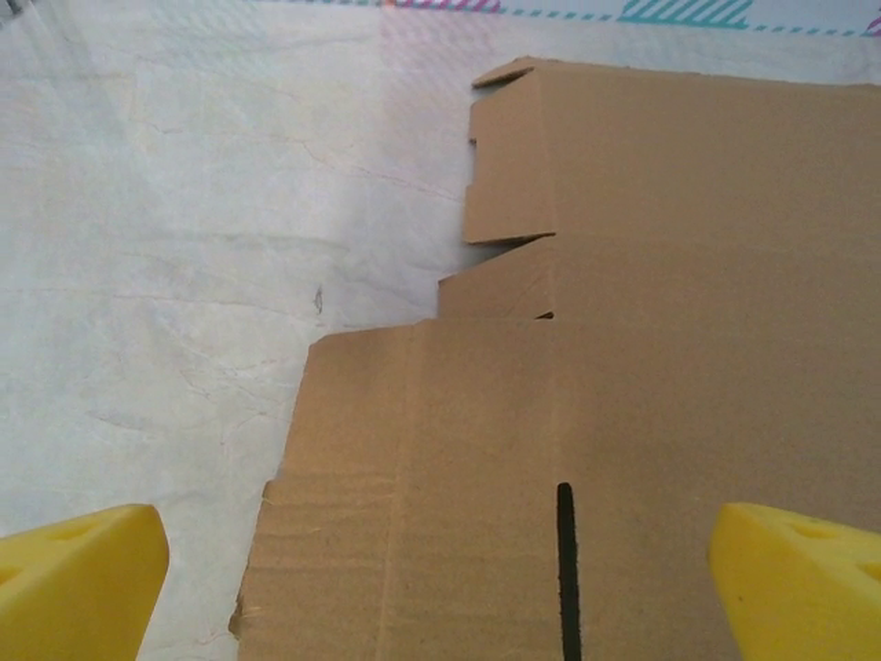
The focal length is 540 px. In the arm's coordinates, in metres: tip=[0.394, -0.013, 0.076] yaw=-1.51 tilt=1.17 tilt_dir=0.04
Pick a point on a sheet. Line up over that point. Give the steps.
Sheet: pixel (234, 179)
Going straight down, the gripper lands at: (424, 618)
Gap right in the image ~ -0.086 m
Gap up in the image ~ 0.174 m
Image right, in the arm's axes = (cos(yaw), sin(yaw)) = (cos(-1.51), sin(-1.51)) = (0.061, -0.998)
Image up, in the arm's axes = (-sin(yaw), cos(yaw)) = (0.998, 0.061)
Move = gap right * image right + gap up * image up = -0.086 * (0.061, -0.998) + 0.174 * (0.998, 0.061) = (0.168, 0.096) m
Goal = tip + move = (0.394, -0.013) + (0.168, 0.096) = (0.562, 0.083) m
Length of the move = sqrt(0.168**2 + 0.096**2) = 0.193 m
Already lined up (within 0.02 m)? 0.193 >= 0.02, so no
